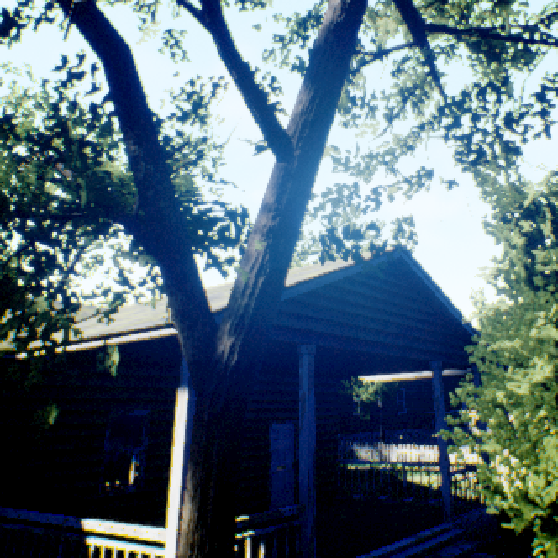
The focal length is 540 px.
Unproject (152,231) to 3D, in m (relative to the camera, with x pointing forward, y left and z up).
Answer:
(2.32, 0.52, 0.21)

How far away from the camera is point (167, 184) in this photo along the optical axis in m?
2.35

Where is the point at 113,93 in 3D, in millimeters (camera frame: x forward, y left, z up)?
(2413, 729, 839)

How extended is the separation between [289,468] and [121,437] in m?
10.1

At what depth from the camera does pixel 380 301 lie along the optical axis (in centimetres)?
1158

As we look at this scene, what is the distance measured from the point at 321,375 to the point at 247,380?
15293 millimetres

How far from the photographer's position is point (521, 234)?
7.00 metres

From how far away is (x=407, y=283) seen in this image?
12633 mm

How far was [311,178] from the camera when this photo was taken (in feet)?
7.26

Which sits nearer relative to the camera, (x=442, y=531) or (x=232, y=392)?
(x=232, y=392)

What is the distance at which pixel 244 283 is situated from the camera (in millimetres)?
2083

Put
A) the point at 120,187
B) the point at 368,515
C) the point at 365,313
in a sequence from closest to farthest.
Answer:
the point at 120,187, the point at 365,313, the point at 368,515

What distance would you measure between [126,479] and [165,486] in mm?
11657

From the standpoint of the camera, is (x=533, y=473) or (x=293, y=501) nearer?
(x=533, y=473)

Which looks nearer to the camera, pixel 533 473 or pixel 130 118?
pixel 130 118

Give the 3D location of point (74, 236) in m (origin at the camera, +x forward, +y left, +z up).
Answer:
(3.44, 1.22, 0.29)

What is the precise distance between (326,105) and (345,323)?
8.50 metres

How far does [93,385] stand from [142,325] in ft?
15.9

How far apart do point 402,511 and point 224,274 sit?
13396 millimetres

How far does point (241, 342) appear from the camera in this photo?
85.1 inches

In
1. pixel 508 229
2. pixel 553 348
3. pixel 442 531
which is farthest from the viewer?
pixel 442 531

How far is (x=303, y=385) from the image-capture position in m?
9.46

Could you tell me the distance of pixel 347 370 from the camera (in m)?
15.4
